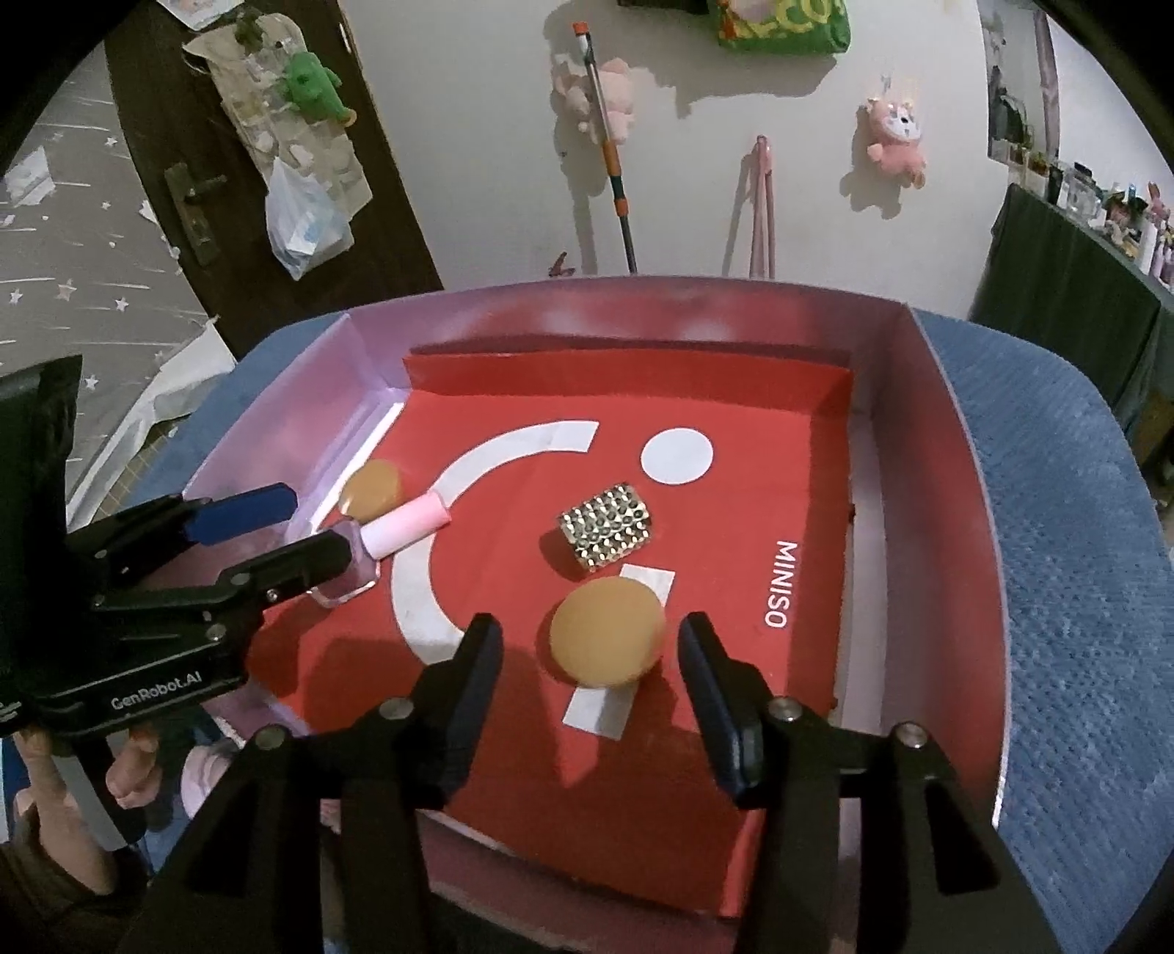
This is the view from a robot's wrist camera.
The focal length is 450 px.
> Which side of the bottle at [417, 518] is the midpoint between the bottle at [417, 518] and the gold studded cylinder at [609, 525], left or right?
1) left
2) right
2
> If a divider is placed between the bottle at [417, 518] and the gold studded cylinder at [609, 525], on which side of it in the image does the gold studded cylinder at [609, 525] end up, left or right?
1) left
2) right
2
